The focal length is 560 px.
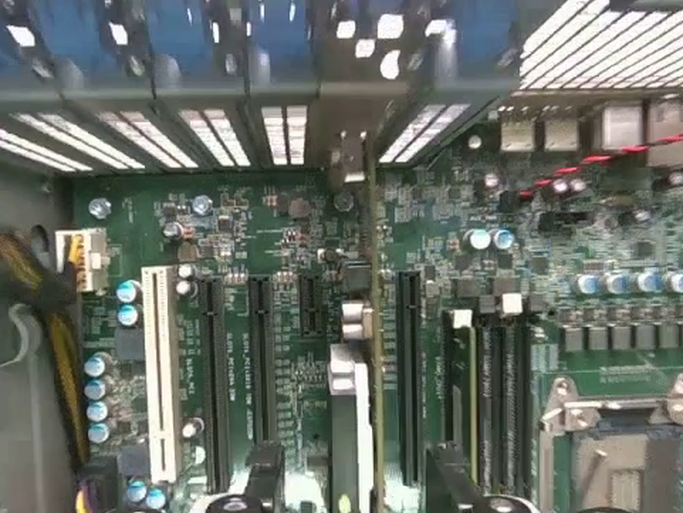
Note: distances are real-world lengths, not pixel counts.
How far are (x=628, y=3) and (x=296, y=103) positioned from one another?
0.237 feet

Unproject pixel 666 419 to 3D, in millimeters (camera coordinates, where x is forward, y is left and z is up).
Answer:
(244, -143, -72)

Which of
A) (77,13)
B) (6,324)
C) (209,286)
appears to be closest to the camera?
(77,13)

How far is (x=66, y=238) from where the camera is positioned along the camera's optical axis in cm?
20.7

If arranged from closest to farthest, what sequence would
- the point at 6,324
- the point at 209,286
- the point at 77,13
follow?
the point at 77,13
the point at 6,324
the point at 209,286

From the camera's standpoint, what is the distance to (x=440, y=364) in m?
0.238

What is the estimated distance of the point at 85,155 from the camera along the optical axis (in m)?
0.187

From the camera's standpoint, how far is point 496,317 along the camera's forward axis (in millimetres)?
230

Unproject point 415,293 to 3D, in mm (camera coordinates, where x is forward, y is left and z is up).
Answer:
(232, -30, -16)

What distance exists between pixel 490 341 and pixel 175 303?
13.2 cm

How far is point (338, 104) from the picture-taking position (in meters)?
0.142

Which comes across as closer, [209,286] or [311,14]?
[311,14]

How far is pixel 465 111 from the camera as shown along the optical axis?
0.152 m

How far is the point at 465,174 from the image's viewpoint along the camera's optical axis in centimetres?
24.0

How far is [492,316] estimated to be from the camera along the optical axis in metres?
0.229

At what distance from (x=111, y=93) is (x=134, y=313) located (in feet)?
0.390

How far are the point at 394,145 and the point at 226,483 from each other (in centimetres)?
15.3

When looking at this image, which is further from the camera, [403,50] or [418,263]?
[418,263]

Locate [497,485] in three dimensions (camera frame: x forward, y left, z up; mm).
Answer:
(238, -68, -99)

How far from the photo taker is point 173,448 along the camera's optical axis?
0.218 meters

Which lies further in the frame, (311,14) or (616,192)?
(616,192)

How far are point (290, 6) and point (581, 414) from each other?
0.207 meters

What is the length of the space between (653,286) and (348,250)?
13.1cm
